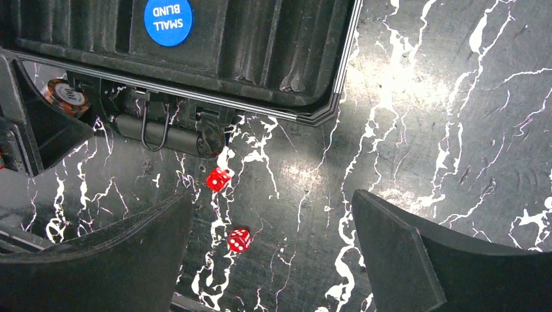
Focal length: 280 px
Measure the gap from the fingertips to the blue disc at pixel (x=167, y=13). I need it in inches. 8.1 in
